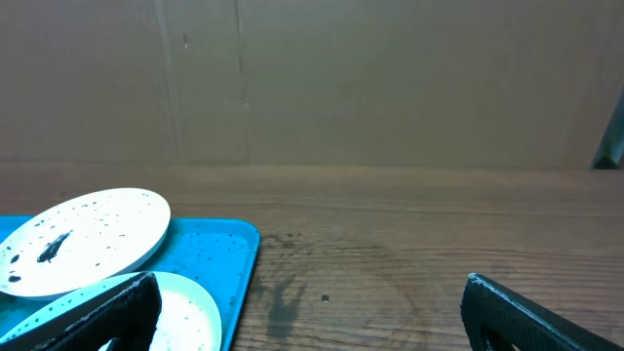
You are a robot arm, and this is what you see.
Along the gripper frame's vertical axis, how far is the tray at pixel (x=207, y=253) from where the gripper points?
In the gripper frame, the vertical correction needed to align with the tray at pixel (x=207, y=253) is 0.178 m down.
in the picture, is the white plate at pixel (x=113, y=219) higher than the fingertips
Yes.
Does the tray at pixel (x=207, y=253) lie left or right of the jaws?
The answer is left.
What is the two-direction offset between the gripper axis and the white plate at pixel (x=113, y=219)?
The alignment correction needed for the white plate at pixel (x=113, y=219) in the gripper's own frame is 0.270 m left and 0.164 m down.
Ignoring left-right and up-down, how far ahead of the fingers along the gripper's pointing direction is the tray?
Estimated 0.240 m.
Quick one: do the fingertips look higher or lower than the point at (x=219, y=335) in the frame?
The fingertips are higher in the frame.
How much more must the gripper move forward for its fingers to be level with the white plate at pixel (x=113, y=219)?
Looks like 0.292 m.
